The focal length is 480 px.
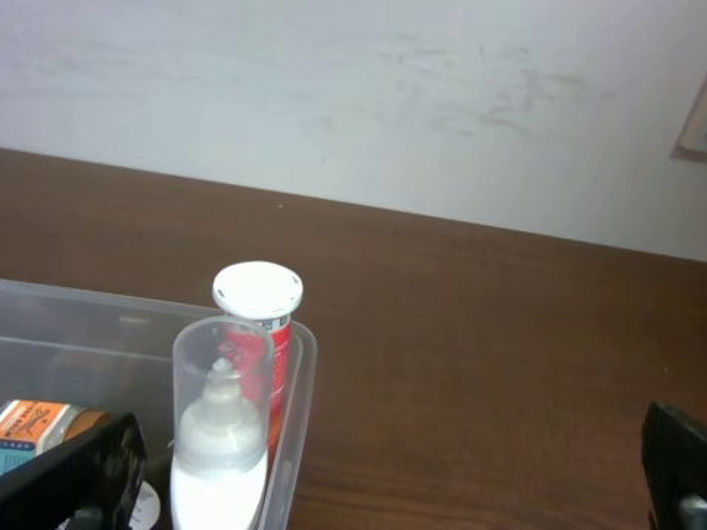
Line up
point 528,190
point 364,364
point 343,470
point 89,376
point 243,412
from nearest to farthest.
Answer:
point 243,412, point 89,376, point 343,470, point 364,364, point 528,190

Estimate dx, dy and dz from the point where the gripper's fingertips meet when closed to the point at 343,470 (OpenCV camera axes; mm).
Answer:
(-9, 88, 191)

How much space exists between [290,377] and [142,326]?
8.7 centimetres

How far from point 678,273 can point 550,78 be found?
289 millimetres

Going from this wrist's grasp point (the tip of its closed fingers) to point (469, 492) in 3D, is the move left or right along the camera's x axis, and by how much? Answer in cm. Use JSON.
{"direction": "right", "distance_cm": 6.5}

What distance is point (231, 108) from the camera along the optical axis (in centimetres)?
58.9

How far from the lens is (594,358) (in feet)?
1.337

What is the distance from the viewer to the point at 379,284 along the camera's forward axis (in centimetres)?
46.7

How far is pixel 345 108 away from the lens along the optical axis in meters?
0.576

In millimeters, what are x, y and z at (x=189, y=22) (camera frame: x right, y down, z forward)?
(-186, -276, 548)

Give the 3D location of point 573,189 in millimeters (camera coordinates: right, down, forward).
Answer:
(277, -95, 586)

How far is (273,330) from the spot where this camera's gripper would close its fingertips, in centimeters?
9.8

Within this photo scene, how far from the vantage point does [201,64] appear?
0.567 metres

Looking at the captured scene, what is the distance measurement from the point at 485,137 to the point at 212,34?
339 millimetres

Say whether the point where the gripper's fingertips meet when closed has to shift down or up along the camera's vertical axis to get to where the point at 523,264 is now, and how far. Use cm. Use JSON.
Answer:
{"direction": "up", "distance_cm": 3.5}

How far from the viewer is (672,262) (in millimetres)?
596

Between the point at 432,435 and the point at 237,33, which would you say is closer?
the point at 432,435

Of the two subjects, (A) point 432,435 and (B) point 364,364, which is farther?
(B) point 364,364

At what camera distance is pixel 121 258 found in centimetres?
45.3

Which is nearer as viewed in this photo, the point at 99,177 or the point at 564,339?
the point at 564,339

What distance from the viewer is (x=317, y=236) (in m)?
0.537

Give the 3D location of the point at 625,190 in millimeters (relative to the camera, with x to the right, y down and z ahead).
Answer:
(339, -93, 578)

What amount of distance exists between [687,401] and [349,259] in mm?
323

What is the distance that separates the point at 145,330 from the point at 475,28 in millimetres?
464

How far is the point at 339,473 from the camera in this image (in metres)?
0.284

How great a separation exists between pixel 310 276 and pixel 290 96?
0.794 ft

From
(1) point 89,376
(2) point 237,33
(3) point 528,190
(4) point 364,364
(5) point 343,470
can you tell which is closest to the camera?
(1) point 89,376
